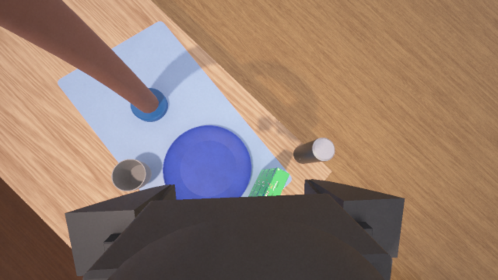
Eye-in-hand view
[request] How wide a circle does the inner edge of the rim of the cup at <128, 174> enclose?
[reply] 6.8 cm.
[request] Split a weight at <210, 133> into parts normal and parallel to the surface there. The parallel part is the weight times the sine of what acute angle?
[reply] 23 degrees.
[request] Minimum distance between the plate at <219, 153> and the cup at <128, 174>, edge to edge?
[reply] 2.6 cm.
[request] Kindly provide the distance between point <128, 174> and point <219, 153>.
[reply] 22.9 cm.
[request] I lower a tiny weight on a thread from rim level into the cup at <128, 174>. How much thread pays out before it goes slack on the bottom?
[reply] 6.3 cm.
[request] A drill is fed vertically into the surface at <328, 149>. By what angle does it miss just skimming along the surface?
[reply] 90 degrees.
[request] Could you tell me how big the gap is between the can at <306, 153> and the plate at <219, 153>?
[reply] 12.4 cm.
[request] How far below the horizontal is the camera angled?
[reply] 78 degrees.
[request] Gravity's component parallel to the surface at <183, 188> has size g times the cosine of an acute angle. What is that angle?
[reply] 74 degrees.
